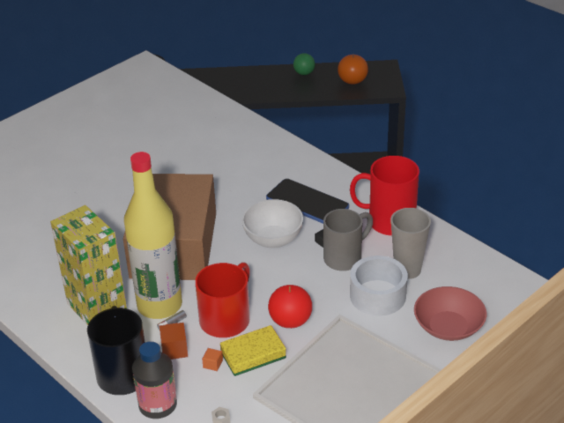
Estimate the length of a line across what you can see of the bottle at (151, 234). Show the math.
Physical size ≈ 7.3 cm
Opposite edges: (127, 238), (174, 231)
Size in the image = √((174 − 127)² + (238 − 231)²) = 48 px
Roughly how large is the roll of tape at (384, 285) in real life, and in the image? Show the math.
Physical size ≈ 9.1 cm
Opposite edges: (350, 285), (406, 285)
Size in the image = 406 − 350 = 56 px
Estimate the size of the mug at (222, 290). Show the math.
Physical size ≈ 12.0 cm
Opposite edges: (222, 262), (224, 337)
Size in the image = √((224 − 222)² + (337 − 262)²) = 75 px
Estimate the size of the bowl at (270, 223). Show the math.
Physical size ≈ 10.4 cm
Opposite edges: (242, 223), (301, 223)
Size in the image = 301 − 242 = 59 px
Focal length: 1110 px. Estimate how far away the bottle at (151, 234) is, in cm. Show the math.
Distance = focal length × physical size / size in the image = 1110 × 7.3 / 48 = 168.8 cm
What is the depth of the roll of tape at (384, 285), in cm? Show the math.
Distance = focal length × physical size / size in the image = 1110 × 9.1 / 56 = 180.4 cm
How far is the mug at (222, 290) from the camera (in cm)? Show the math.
Distance = focal length × physical size / size in the image = 1110 × 12.0 / 75 = 177.6 cm
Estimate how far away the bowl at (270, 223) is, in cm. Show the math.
Distance = focal length × physical size / size in the image = 1110 × 10.4 / 59 = 195.7 cm
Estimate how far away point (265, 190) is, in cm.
206.3
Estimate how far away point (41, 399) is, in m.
2.919
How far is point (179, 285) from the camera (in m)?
1.803
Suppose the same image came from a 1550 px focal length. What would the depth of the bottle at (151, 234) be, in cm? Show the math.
Distance = focal length × physical size / size in the image = 1550 × 7.3 / 48 = 235.7 cm
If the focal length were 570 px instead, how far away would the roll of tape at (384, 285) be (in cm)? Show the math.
Distance = focal length × physical size / size in the image = 570 × 9.1 / 56 = 92.6 cm
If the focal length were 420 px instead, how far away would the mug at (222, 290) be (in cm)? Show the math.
Distance = focal length × physical size / size in the image = 420 × 12.0 / 75 = 67.2 cm
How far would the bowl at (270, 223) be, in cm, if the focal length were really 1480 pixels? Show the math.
Distance = focal length × physical size / size in the image = 1480 × 10.4 / 59 = 260.9 cm
